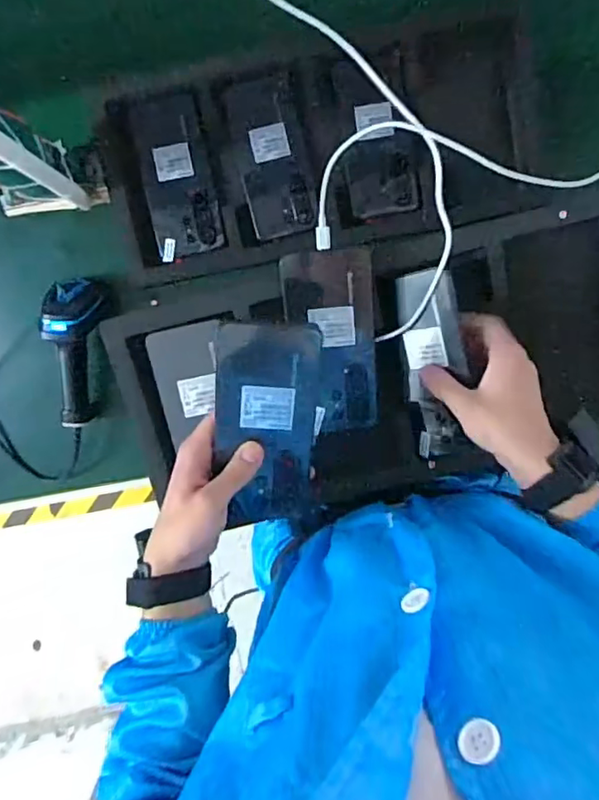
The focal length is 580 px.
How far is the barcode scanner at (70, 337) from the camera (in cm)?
66.3
